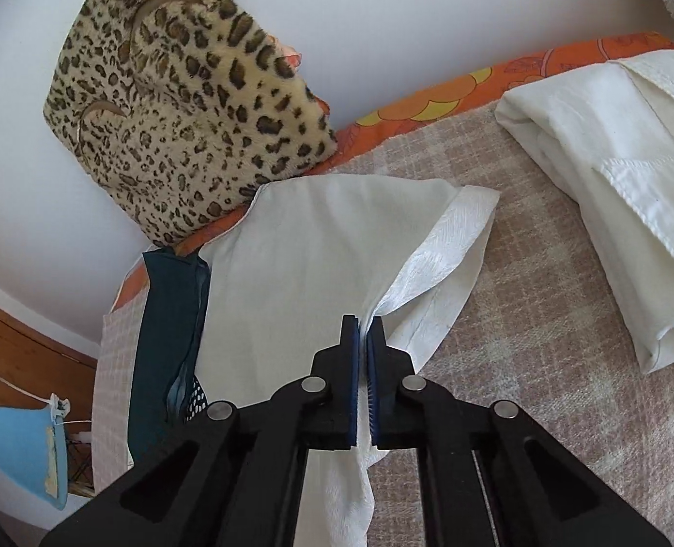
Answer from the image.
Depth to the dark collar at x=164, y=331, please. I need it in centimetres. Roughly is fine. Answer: 32 cm
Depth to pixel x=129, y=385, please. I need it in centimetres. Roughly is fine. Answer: 35 cm
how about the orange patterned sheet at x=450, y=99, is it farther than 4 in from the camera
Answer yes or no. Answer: yes
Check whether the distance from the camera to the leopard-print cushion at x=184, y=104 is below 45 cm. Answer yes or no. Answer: yes
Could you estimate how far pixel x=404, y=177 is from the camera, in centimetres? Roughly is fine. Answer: 21 cm
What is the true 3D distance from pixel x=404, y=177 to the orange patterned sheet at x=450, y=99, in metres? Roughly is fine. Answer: 0.11 m
